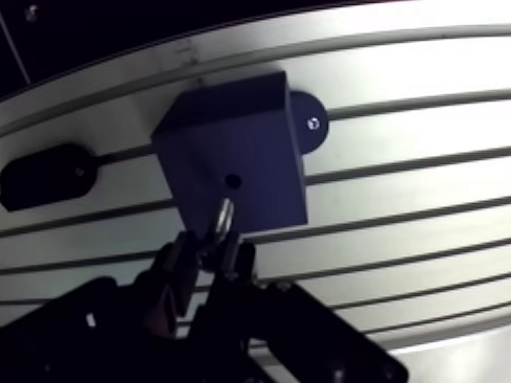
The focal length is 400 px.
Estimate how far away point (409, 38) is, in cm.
24.3
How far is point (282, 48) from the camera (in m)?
0.249
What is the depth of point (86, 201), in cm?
31.5
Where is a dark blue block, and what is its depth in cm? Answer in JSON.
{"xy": [224, 137], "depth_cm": 20.7}
